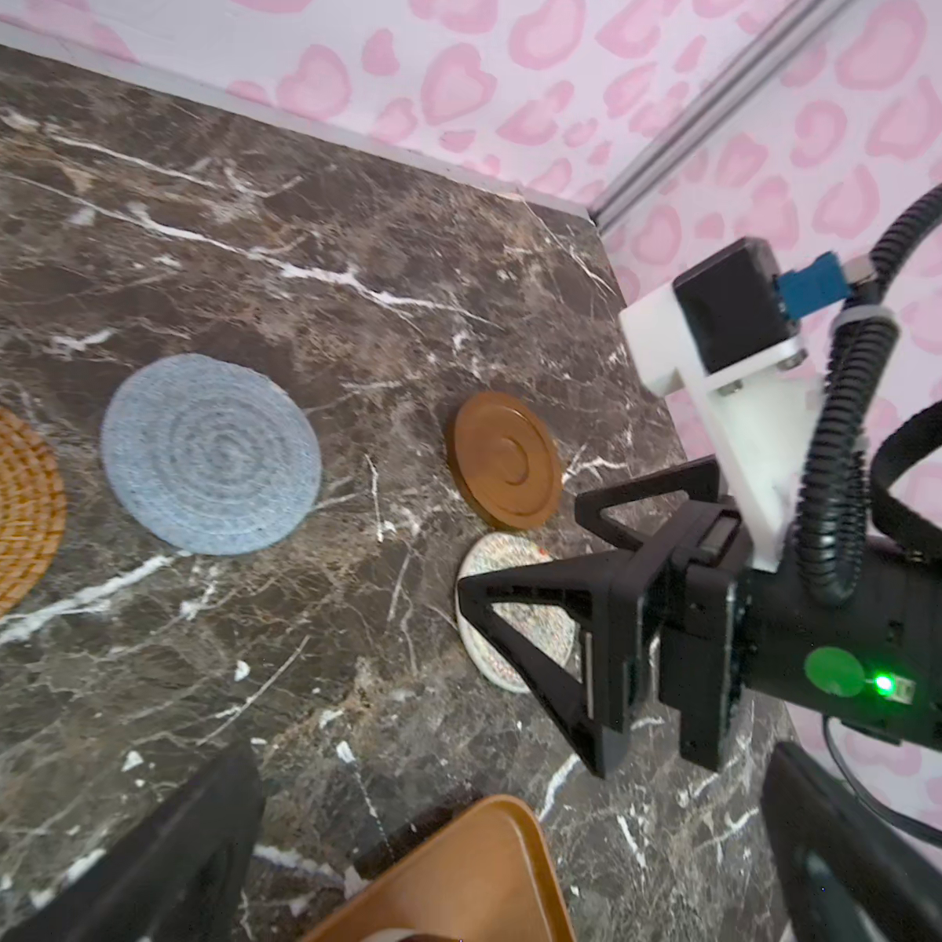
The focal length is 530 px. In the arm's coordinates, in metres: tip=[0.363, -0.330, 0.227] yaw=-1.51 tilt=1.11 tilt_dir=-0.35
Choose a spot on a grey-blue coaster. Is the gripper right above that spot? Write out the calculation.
Grey-blue coaster: at (209, 443)
Spot straight below the gripper: (206, 781)
Gap right in the image ≈ -0.037 m
Gap up in the image ≈ 0.150 m
Image right, in the arm's axes = (cos(yaw), sin(yaw)) = (cos(-1.51), sin(-1.51)) = (0.061, -0.998)
Image up, in the arm's axes = (-sin(yaw), cos(yaw)) = (0.998, 0.061)
Move = gap right × image right + gap up × image up = -0.037 × (0.061, -0.998) + 0.150 × (0.998, 0.061) = (0.147, 0.046) m
Goal = tip + move = (0.363, -0.330) + (0.147, 0.046) = (0.510, -0.284) m
Distance to move = √(0.147² + 0.046²) = 0.154 m
Lined up (within 0.02 m)? 0.154 ≥ 0.02, so no
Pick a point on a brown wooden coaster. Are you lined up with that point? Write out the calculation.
Brown wooden coaster: at (503, 449)
Spot straight below the gripper: (206, 781)
Gap right in the image ≈ 0.161 m
Gap up in the image ≈ 0.216 m
Image right, in the arm's axes = (cos(yaw), sin(yaw)) = (cos(-1.51), sin(-1.51)) = (0.061, -0.998)
Image up, in the arm's axes = (-sin(yaw), cos(yaw)) = (0.998, 0.061)
Move = gap right × image right + gap up × image up = 0.161 × (0.061, -0.998) + 0.216 × (0.998, 0.061) = (0.225, -0.148) m
Goal = tip + move = (0.363, -0.330) + (0.225, -0.148) = (0.588, -0.478) m
Distance to move = √(0.225² + (-0.148)²) = 0.269 m
Lined up (within 0.02 m)? 0.269 ≥ 0.02, so no
